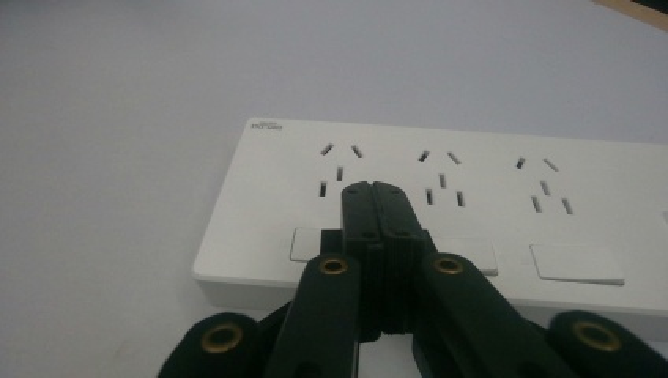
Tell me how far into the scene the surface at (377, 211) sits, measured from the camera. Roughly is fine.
9 cm
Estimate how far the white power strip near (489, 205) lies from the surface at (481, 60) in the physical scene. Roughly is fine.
16 cm
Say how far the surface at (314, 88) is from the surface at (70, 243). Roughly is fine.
16 cm
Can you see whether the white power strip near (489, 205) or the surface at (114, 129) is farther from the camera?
the surface at (114, 129)
